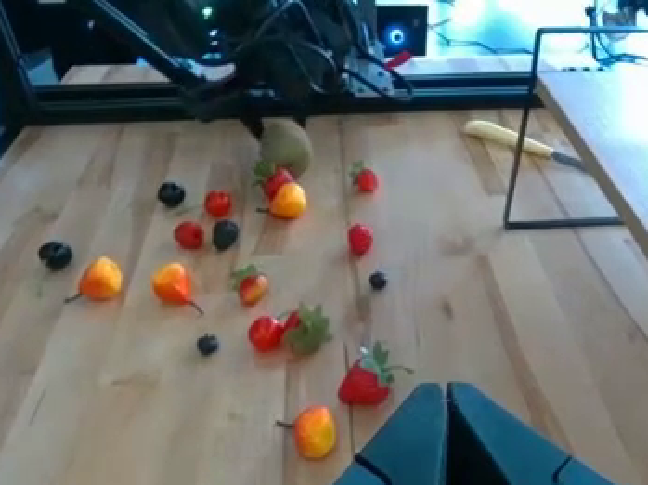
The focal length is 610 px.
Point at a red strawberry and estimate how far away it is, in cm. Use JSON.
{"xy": [362, 175], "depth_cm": 60.6}
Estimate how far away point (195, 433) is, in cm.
39.0
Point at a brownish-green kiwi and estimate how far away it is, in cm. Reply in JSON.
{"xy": [285, 147], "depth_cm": 60.9}
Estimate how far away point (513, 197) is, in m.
0.608
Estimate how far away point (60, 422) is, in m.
0.394
